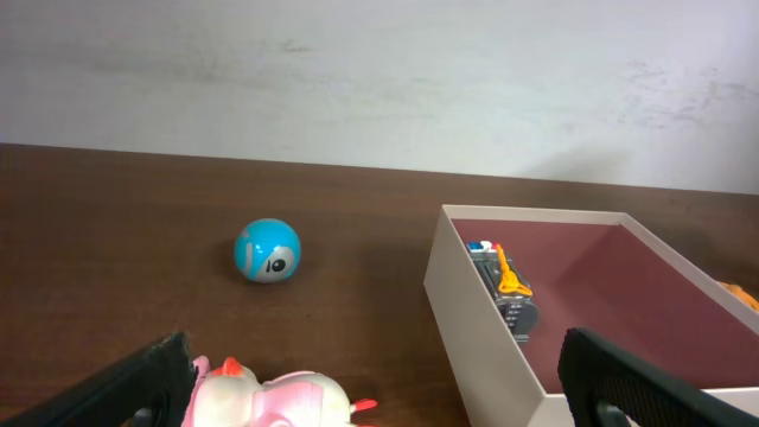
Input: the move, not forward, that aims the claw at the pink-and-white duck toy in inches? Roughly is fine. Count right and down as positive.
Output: [-2, +4]
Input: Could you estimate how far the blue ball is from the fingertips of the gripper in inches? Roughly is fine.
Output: 10
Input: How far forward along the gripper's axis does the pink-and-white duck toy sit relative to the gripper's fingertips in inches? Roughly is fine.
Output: 3
